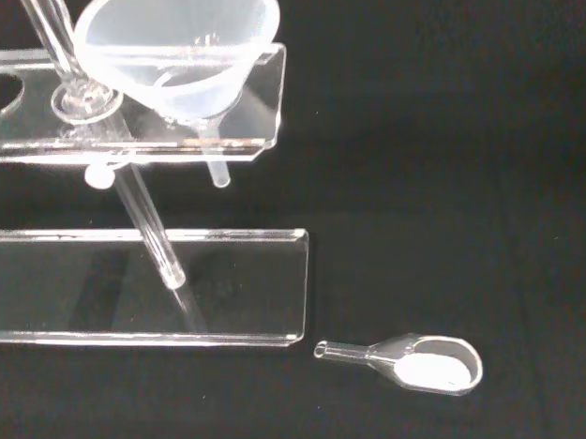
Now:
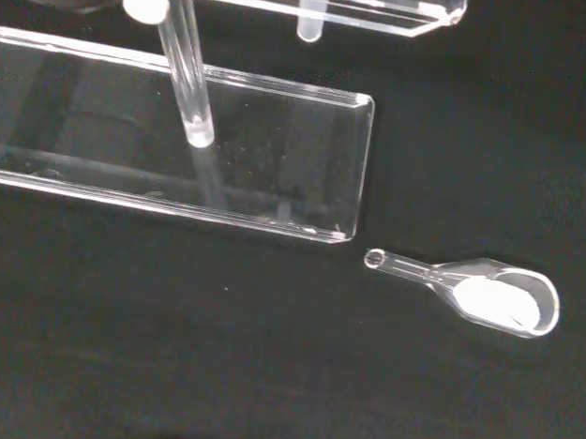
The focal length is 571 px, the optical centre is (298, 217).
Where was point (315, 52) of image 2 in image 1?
[258, 206]
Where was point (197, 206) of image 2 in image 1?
[175, 335]
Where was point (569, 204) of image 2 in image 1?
[477, 282]
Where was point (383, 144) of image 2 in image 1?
[319, 262]
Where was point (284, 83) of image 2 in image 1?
[236, 232]
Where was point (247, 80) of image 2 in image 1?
[207, 235]
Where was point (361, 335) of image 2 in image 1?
[319, 416]
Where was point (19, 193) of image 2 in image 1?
[35, 349]
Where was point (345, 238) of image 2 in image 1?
[297, 338]
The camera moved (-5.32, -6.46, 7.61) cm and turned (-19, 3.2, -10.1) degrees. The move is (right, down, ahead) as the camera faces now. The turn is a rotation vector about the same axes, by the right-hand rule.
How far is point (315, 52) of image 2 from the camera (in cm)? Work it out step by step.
Match in image 1: (258, 206)
Lens distortion: small
Without the rotation = (258, 206) rotated by (19, -3.2, 10.1) degrees = (242, -2)
Parallax in x = 242 - 315 = -73 px
Pixels from centre = 242 - 298 = -56 px
Depth = (focal length * move right - pixels from centre * move ahead) / parallax = (571 * (-5.32) - (-56) * 7.61) / (-73) = (-3037.72 - (-426.16)) / (-73) = -2611.56 / (-73) = 35.8 cm
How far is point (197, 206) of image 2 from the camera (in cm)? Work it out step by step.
Match in image 1: (175, 335)
Lens distortion: small
Without the rotation = (175, 335) rotated by (19, -3.2, 10.1) degrees = (140, 118)
Parallax in y = 118 - 206 = -88 px
Pixels from centre = 118 - 217 = -99 px
Depth = (focal length * move down - pixels from centre * move ahead) / parallax = (571 * (-6.46) - (-99) * 7.61) / (-88) = (-3688.66 - (-753.39)) / (-88) = -2935.27 / (-88) = 33.4 cm
